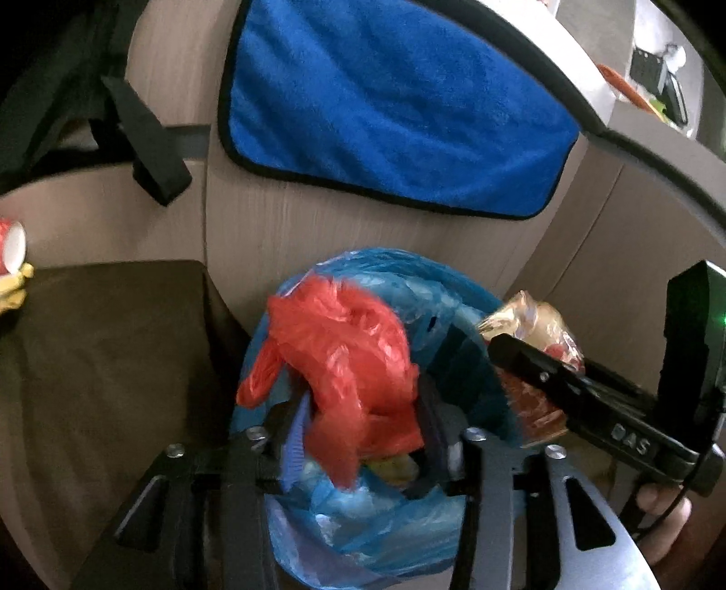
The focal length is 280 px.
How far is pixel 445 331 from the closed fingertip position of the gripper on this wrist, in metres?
0.165

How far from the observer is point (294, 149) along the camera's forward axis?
0.175 metres

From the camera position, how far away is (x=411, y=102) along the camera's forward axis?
173 millimetres

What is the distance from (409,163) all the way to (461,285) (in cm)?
12.9

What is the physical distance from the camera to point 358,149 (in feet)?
0.617

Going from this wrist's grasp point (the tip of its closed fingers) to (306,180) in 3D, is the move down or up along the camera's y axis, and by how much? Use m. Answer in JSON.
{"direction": "up", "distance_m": 0.135}

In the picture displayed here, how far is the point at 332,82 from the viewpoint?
14.7 centimetres

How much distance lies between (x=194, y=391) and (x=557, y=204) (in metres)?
0.446

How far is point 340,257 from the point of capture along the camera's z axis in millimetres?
240

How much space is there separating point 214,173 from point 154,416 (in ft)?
0.580

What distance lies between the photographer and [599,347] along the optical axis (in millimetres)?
255

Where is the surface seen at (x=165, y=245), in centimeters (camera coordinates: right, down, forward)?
(-17.8, -5.5, 20.0)

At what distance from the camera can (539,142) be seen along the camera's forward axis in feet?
0.732

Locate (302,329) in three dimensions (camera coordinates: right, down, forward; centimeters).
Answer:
(-2.1, 0.8, 9.4)

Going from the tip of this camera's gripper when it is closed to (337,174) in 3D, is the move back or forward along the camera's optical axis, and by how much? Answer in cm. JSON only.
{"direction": "forward", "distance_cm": 6.9}

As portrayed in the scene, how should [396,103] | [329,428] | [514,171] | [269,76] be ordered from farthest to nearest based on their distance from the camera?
[514,171] > [396,103] > [269,76] > [329,428]

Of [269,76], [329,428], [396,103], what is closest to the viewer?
[329,428]

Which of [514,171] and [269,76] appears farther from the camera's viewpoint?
[514,171]

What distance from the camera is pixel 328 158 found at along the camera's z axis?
7.34 inches

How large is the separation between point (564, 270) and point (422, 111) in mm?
276

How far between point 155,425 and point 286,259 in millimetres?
185

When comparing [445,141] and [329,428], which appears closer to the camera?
[329,428]

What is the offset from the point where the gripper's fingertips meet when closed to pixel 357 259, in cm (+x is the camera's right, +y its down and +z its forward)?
(-0.6, -7.6, 11.6)

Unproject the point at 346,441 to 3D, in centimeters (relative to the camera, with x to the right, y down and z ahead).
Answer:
(-0.6, 4.7, 9.0)

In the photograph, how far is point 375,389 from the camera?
3.69 inches

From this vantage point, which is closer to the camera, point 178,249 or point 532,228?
point 178,249

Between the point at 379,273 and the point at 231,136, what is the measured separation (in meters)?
0.174
